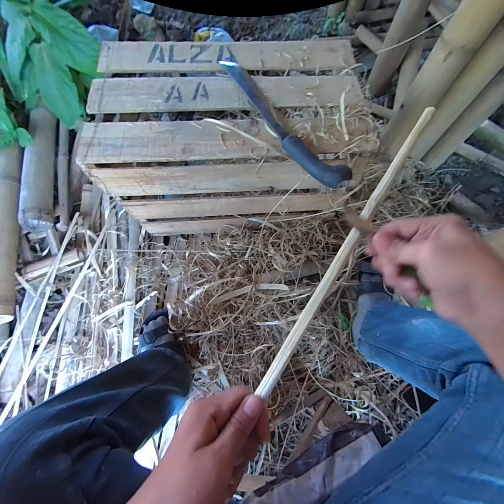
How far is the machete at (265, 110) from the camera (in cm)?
45.4
